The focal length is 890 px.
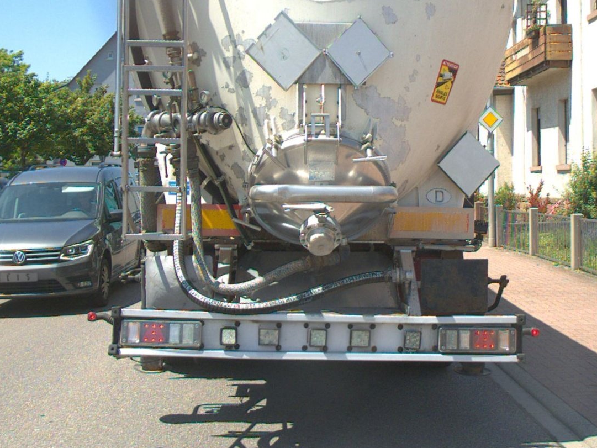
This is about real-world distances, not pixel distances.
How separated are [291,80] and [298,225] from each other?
82 centimetres

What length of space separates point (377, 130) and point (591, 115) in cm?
1819

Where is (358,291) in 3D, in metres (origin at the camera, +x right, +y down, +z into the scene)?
(0.37, 0.41, 5.59)

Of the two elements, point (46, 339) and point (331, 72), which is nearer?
point (331, 72)

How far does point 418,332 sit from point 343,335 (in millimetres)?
444

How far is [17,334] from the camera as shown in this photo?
31.4ft

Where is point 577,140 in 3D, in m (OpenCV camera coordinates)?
(7.21, -2.05, 22.82)

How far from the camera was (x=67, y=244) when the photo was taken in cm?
1139

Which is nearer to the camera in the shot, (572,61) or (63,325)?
(63,325)

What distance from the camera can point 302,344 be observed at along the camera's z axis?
201 inches

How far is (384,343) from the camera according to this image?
5.09 meters

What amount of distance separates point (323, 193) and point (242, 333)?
88 centimetres

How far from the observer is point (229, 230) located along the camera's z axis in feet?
18.9

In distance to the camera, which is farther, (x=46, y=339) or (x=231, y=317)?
(x=46, y=339)

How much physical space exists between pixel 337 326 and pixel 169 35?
75.3 inches

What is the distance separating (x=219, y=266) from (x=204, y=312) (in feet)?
1.48

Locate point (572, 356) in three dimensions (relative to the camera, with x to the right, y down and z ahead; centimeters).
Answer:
(243, 112, 791)

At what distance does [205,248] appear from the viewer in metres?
5.32

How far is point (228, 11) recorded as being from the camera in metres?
5.13

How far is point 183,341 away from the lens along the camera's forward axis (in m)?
4.97

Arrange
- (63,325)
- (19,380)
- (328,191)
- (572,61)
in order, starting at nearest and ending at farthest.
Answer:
(328,191) < (19,380) < (63,325) < (572,61)

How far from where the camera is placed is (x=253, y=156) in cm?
526

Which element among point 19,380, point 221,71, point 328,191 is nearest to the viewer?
point 328,191
